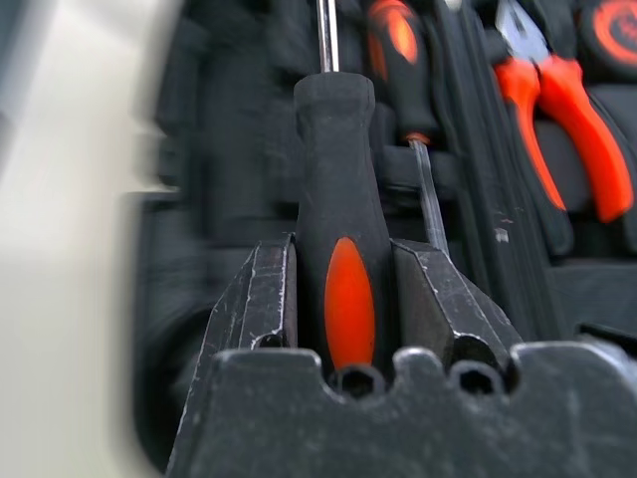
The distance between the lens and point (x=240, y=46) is 20cm.
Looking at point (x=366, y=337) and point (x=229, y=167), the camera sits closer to point (x=366, y=337).
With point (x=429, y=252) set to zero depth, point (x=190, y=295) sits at 7cm.
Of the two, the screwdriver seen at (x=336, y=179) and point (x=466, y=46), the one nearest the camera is the screwdriver seen at (x=336, y=179).
